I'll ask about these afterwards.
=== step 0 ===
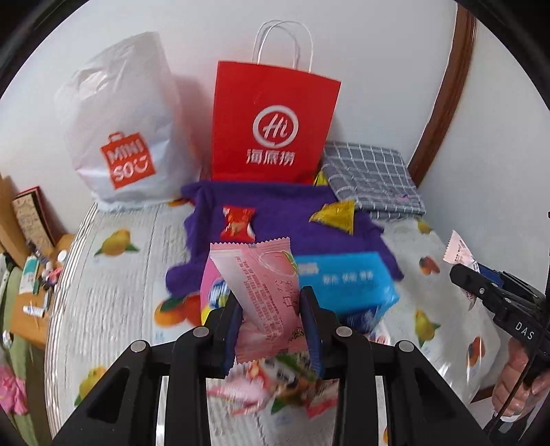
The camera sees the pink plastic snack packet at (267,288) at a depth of 10.6 centimeters.
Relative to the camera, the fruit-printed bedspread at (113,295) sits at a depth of 22.9 centimeters.
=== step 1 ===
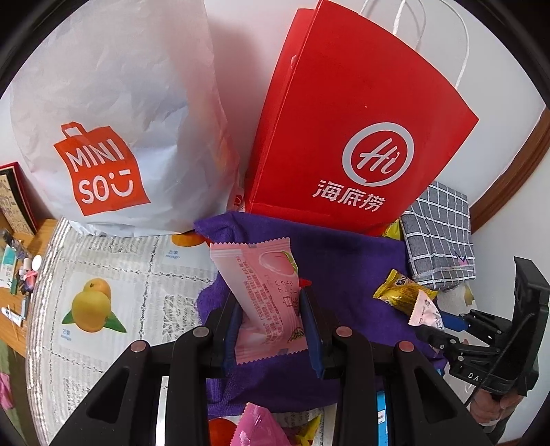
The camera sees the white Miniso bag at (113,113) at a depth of 8.9 centimeters.
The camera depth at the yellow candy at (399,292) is 25.0 centimeters.
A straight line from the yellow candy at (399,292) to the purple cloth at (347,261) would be 9.0 centimeters long.
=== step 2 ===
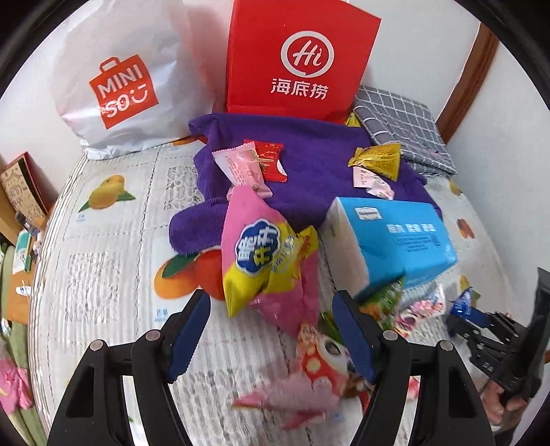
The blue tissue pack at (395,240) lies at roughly 16.4 centimeters from the camera.
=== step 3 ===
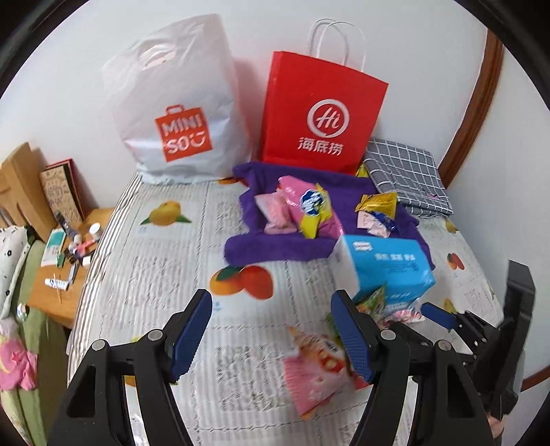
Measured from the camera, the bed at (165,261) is 26.7 centimeters away.
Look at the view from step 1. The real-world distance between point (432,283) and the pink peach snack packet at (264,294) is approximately 29.9 centimeters.
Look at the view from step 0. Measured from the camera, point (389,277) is 26.4 centimeters away.
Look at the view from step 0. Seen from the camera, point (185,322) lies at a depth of 23.3 centimeters.
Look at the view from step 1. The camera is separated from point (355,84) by 12.3 centimeters.
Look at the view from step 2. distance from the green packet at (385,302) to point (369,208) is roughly 8.7 centimeters
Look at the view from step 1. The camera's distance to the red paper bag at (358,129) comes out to 16.0 centimeters.
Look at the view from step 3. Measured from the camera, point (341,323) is 9.6 centimeters away.
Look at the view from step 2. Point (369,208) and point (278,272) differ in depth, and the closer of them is point (278,272).
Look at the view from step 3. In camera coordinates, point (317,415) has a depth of 16.4 centimeters.
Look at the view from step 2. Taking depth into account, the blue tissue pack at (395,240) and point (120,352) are 20.5 centimeters apart.
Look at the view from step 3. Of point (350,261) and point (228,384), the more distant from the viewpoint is point (350,261).
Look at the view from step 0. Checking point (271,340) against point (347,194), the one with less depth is point (271,340).
